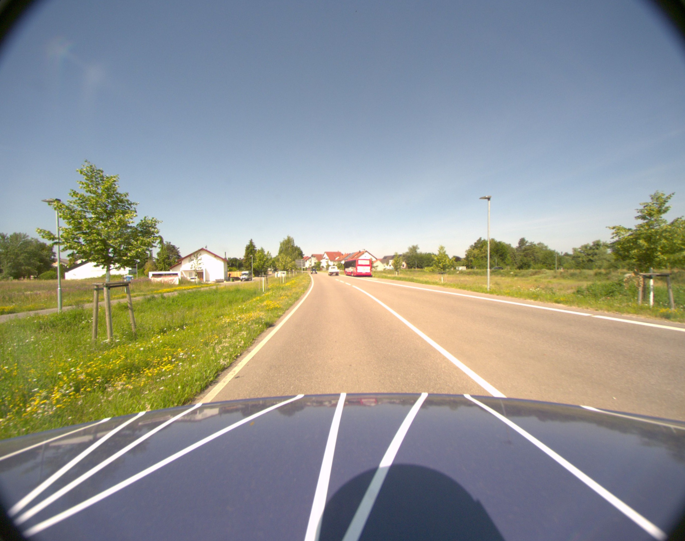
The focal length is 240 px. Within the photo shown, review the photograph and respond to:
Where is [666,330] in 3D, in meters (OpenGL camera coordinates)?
(7.36, -1.30, -5.49)

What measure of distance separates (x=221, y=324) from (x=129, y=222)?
3.88m

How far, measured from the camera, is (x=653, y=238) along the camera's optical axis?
25.6 ft

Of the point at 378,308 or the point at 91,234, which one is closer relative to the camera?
the point at 91,234

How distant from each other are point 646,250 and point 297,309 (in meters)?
12.2

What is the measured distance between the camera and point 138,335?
6.60 meters

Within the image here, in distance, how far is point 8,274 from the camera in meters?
60.7

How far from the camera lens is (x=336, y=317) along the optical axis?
8340 mm

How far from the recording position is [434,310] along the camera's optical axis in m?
8.83

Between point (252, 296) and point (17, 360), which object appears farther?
point (252, 296)

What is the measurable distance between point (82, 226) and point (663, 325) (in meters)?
14.3

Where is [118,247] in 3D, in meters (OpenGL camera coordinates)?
(-5.55, 0.65, -5.93)

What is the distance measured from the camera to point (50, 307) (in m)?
15.0

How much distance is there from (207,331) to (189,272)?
201 ft

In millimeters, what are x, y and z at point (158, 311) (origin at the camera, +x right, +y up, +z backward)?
(-9989, -2051, -12962)

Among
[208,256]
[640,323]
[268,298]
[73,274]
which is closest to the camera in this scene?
[640,323]

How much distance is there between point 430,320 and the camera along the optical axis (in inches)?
289

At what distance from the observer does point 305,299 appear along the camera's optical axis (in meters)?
13.9

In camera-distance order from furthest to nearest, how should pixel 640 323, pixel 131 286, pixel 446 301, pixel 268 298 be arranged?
pixel 131 286 → pixel 268 298 → pixel 446 301 → pixel 640 323

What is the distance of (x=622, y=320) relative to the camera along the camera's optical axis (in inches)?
260

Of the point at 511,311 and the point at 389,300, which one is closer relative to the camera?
the point at 511,311

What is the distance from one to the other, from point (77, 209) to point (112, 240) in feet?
2.89

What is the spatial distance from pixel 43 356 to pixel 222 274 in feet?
198
